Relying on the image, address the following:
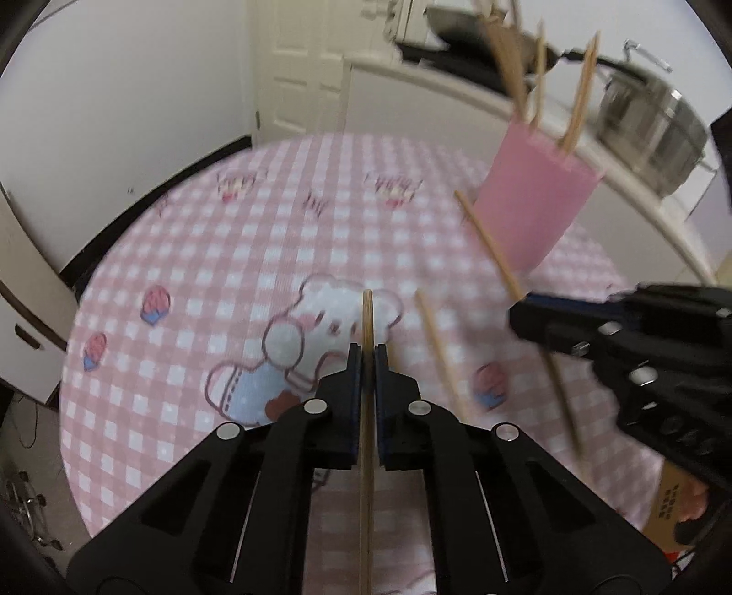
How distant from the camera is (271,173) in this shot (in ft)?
0.708

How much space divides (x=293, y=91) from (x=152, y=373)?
3.894 ft

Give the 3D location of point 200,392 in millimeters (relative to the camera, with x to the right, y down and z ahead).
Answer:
(-81, 52, 112)

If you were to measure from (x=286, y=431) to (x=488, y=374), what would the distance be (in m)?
0.111

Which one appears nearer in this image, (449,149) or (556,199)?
(556,199)

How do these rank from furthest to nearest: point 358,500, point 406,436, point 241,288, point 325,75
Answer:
1. point 325,75
2. point 241,288
3. point 358,500
4. point 406,436

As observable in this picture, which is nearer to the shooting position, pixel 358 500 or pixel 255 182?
pixel 358 500

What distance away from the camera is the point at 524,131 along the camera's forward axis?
0.396ft

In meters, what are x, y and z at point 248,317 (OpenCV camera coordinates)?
(-0.063, 0.018, 0.139)

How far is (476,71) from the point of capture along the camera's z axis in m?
0.314

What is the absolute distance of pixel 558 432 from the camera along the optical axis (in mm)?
117

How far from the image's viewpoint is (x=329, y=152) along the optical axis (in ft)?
0.802

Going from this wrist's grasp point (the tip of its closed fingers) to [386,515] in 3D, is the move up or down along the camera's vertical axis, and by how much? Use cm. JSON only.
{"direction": "down", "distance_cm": 6.5}

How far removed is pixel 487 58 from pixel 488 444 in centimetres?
53.9

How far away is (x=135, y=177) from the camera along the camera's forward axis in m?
0.806

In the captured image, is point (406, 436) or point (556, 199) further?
point (556, 199)

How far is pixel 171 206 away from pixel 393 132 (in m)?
0.360

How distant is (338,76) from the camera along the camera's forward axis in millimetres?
799

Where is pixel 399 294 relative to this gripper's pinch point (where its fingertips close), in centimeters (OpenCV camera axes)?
(1.8, -2.9, 3.0)

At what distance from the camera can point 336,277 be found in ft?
0.530

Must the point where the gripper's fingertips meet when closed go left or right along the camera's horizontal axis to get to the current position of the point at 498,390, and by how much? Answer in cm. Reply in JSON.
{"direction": "right", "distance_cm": 7.0}

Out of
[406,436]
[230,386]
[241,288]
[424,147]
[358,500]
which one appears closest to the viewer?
[406,436]

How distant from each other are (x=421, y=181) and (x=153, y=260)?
22.1cm

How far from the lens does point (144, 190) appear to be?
0.885m

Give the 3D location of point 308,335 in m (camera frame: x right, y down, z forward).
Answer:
(-0.030, 0.026, 0.139)

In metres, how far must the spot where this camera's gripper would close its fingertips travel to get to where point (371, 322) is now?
0.019

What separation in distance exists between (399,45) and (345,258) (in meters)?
0.406
